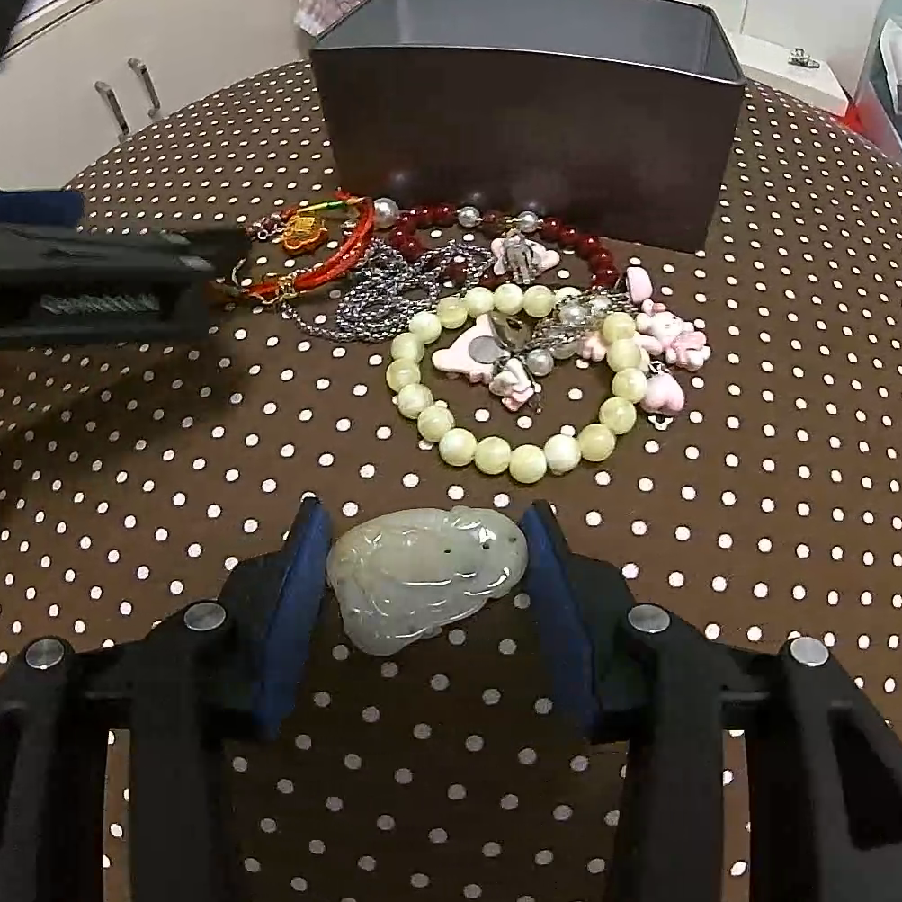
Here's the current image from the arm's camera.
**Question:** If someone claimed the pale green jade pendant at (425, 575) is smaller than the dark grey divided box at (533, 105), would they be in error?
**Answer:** no

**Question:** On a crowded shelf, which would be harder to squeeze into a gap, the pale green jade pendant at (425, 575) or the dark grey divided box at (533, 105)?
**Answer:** the dark grey divided box

